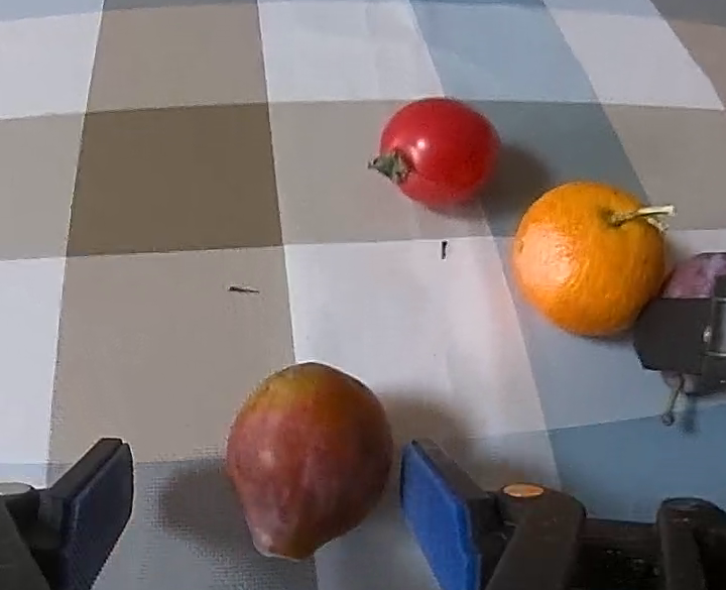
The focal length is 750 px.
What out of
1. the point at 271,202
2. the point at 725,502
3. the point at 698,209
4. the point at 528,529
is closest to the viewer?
the point at 528,529

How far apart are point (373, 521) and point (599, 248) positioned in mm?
88

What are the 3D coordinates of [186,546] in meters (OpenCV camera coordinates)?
(-0.039, 0.058, 0.162)

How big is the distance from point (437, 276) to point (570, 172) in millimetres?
70

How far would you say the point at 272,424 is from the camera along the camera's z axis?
0.485 ft

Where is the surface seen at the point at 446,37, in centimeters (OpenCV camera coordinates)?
(3.4, -10.1, 28.5)

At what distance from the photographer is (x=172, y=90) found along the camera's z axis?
9.82 inches

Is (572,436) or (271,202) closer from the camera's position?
(572,436)

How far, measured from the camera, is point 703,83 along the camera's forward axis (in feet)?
0.963

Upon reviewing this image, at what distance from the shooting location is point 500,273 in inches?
8.62

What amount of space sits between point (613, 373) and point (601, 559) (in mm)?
113

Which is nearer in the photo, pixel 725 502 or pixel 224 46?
pixel 725 502

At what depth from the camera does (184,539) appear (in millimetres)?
163

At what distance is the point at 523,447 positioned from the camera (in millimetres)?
188

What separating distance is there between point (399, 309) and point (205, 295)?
5.4cm

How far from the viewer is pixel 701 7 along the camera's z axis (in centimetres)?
33.4

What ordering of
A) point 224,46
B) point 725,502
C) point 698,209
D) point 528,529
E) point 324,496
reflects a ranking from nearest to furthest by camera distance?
1. point 528,529
2. point 324,496
3. point 725,502
4. point 698,209
5. point 224,46

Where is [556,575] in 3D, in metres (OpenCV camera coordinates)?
(0.023, 0.032, 0.080)

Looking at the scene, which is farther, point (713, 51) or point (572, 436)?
point (713, 51)

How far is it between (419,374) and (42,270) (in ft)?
0.358

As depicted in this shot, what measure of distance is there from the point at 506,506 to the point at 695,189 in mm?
191

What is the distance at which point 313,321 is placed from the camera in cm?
20.2

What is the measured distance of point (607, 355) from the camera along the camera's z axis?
0.207 meters
